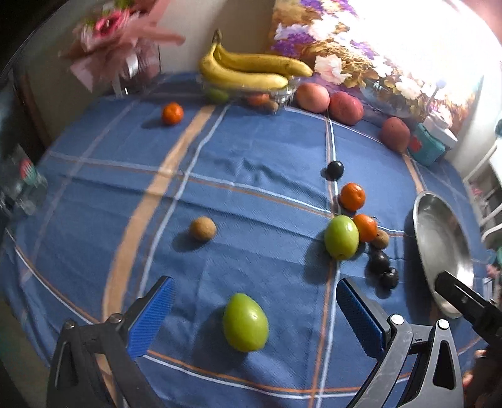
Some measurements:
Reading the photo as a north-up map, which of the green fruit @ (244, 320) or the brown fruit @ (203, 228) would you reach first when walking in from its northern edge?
the brown fruit
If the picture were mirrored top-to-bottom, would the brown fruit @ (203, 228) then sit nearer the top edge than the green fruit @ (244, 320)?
no
